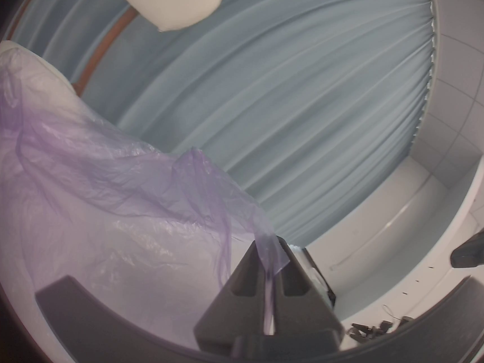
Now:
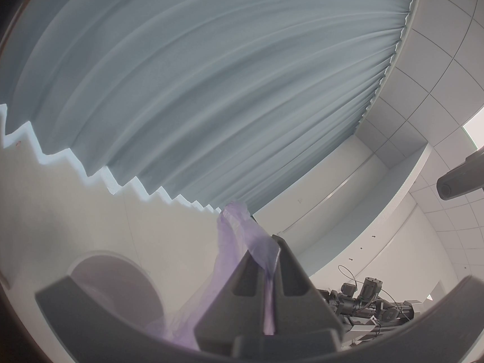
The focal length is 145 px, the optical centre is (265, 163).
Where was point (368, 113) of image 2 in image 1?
[420, 131]
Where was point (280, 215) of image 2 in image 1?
[334, 246]
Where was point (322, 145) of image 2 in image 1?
[376, 173]
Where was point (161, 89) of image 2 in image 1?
[232, 155]
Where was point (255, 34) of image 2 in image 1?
[303, 100]
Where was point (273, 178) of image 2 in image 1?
[327, 211]
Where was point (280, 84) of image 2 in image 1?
[329, 131]
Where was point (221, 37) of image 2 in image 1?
[276, 108]
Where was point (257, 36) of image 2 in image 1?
[305, 101]
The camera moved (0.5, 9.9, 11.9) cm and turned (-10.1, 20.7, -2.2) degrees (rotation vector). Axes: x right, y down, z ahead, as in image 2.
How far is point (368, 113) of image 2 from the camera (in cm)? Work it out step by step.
In image 1: (420, 131)
Lens distortion: too large to triangulate
Depth ~ 205.8 cm
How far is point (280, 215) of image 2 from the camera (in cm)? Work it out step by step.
In image 1: (334, 246)
Lens distortion: too large to triangulate
Depth ~ 239.7 cm
